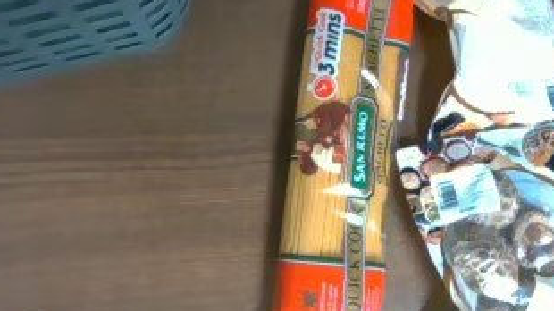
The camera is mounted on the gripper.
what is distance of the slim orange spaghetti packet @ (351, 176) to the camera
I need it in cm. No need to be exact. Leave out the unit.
44
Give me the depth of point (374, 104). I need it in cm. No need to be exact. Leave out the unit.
46
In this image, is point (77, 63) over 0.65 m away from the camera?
No
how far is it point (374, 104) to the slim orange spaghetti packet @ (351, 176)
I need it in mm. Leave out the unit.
62
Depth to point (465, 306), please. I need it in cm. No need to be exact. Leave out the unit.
43
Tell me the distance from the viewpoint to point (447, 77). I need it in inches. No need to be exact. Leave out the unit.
19
